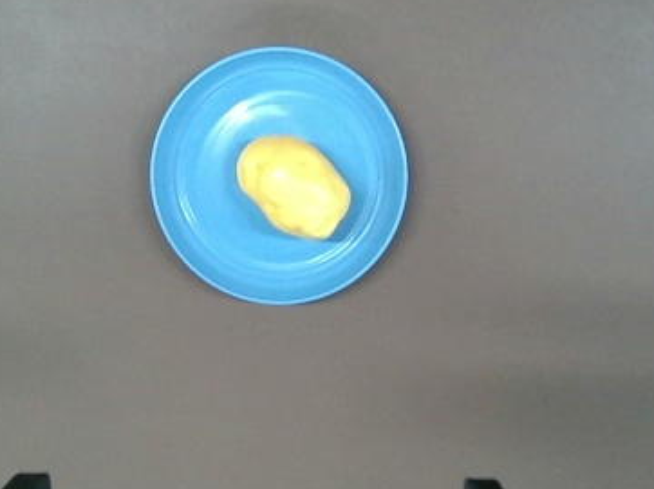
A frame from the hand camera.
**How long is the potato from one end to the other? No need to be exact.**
91 mm.

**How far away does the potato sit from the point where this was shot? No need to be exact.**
515 mm.

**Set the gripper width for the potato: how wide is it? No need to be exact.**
61 mm.

